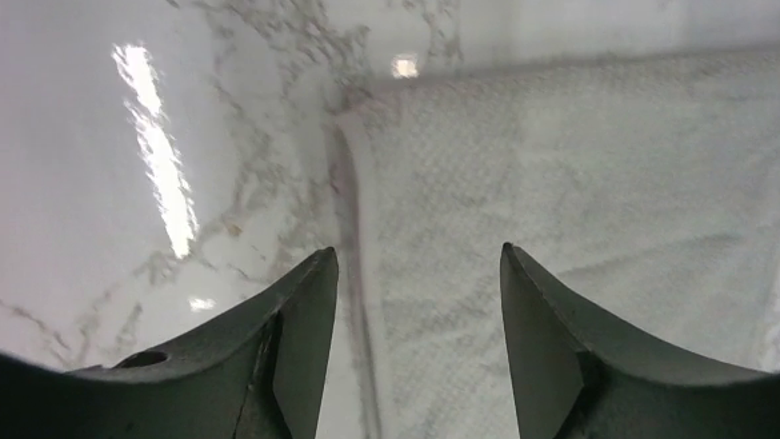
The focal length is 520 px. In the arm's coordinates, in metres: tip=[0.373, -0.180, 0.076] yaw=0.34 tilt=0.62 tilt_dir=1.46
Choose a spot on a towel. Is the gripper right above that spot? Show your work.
Towel: pixel (647, 175)
Going straight down, the gripper lands at: (369, 190)
Error right in the image ≈ 0.135 m
Error up in the image ≈ -0.006 m (as if seen from straight overhead; perspective puts the point's pixel above the landing spot)
Image right, in the arm's axes = (cos(yaw), sin(yaw)) = (cos(0.34), sin(0.34)) = (0.943, 0.333)
Image up, in the arm's axes = (-sin(yaw), cos(yaw)) = (-0.333, 0.943)
Move = error right × image right + error up × image up = 0.135 × (0.943, 0.333) + (-0.006) × (-0.333, 0.943) = (0.129, 0.039) m
New position = tip + move = (0.373, -0.180) + (0.129, 0.039) = (0.502, -0.141) m
Distance to move = √(0.129² + 0.039²) = 0.135 m
Lined up (within 0.02 m)? 0.135 ≥ 0.02, so no
